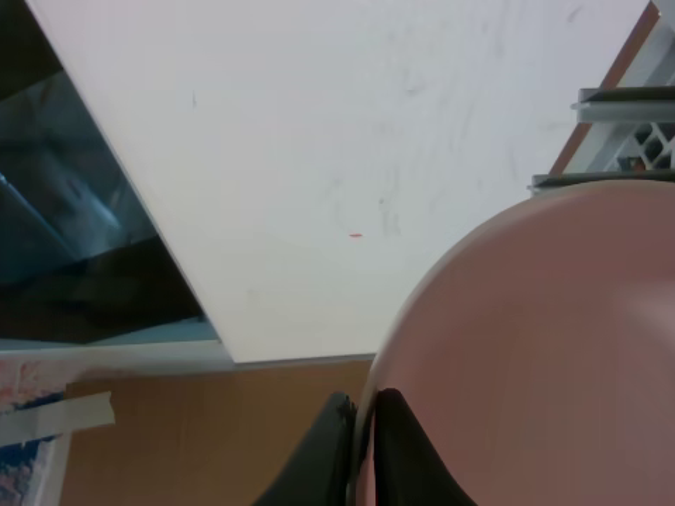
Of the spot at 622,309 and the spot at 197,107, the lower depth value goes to the spot at 622,309.
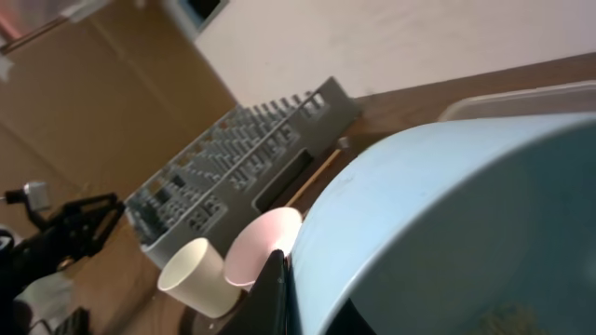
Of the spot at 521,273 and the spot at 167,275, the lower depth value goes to the spot at 521,273.
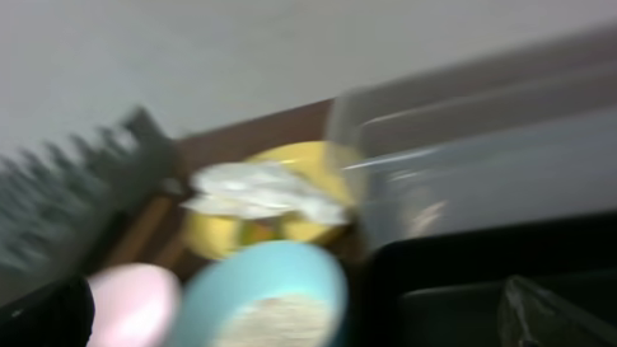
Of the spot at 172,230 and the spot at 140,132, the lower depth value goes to the spot at 172,230.
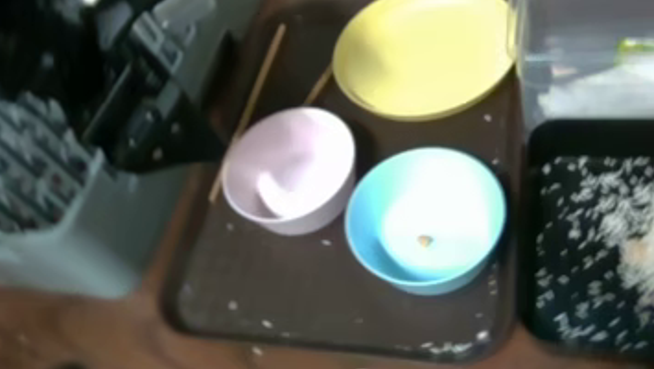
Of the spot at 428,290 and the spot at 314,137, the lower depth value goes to the spot at 428,290.
